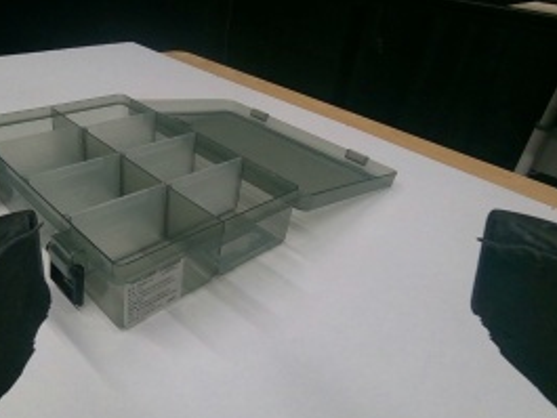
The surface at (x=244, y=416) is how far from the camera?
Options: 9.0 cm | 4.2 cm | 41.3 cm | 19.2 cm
19.2 cm
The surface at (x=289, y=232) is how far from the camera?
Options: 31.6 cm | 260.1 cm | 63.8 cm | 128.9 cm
31.6 cm
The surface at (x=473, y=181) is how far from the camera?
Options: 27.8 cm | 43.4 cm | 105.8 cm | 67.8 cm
43.4 cm
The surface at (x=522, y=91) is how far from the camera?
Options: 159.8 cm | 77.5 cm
159.8 cm
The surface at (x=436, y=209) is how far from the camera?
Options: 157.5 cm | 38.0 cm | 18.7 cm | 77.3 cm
38.0 cm
